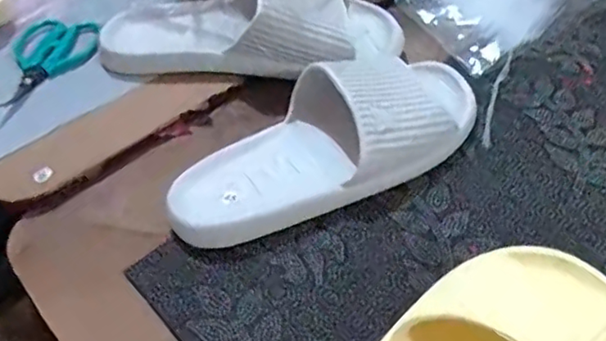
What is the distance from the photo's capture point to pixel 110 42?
0.598 meters

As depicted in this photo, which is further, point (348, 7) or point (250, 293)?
point (348, 7)

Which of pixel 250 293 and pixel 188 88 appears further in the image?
pixel 188 88

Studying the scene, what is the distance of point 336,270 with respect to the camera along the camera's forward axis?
0.438 m

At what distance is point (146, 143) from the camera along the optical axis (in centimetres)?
53.2

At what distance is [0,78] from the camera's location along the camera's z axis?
679 millimetres

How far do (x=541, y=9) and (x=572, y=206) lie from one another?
0.800 ft

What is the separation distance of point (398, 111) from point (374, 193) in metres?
0.068

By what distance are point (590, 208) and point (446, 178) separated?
108 millimetres

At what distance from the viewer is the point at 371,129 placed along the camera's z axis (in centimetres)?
45.8

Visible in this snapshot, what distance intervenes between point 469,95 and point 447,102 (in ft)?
0.126

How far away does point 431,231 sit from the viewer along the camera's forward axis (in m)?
0.459

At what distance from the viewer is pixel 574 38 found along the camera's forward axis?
0.605 meters

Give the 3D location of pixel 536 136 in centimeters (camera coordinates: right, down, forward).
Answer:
(19.5, -2.8, 51.6)

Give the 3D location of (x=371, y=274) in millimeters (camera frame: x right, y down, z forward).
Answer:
(48, 73, 436)

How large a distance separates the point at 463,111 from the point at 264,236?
20.3 centimetres

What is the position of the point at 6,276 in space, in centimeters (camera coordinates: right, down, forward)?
(-40.0, 14.3, 83.2)

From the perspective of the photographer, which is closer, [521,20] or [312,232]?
[312,232]

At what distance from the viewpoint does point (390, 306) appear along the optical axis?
1.373 feet

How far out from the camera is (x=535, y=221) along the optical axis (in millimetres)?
461

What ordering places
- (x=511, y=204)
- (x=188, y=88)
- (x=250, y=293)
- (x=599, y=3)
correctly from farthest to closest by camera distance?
1. (x=599, y=3)
2. (x=188, y=88)
3. (x=511, y=204)
4. (x=250, y=293)

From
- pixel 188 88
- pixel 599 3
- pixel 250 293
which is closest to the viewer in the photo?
pixel 250 293

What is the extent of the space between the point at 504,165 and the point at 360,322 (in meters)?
0.184
